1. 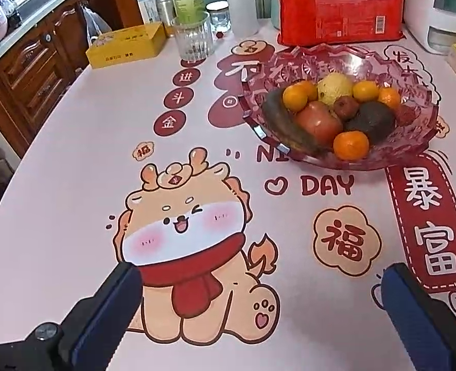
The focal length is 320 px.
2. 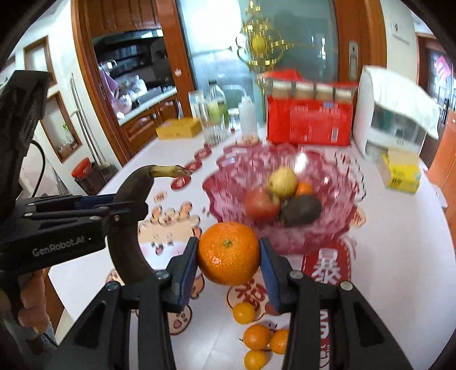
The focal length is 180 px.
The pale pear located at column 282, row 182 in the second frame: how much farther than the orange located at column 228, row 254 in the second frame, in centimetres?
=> It's 21.3 centimeters farther away.
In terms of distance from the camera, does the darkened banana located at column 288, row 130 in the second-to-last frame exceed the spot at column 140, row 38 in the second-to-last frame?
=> nope
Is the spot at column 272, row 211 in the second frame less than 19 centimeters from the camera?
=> nope
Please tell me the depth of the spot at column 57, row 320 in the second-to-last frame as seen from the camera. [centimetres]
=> Estimated at 32.9 centimeters.
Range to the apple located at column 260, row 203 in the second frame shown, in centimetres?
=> Estimated at 29.2 centimeters.
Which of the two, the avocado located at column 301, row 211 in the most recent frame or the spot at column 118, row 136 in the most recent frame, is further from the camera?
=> The spot at column 118, row 136 in the most recent frame is deeper.
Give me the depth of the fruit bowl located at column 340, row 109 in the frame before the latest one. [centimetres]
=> It's about 38.8 centimeters away.
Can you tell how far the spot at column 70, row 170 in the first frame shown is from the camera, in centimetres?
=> Maybe 48.5 centimeters.
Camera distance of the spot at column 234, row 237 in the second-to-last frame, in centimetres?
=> About 36.9 centimeters.
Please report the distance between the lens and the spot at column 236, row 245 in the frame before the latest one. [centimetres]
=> It's roughly 36.2 centimeters from the lens.
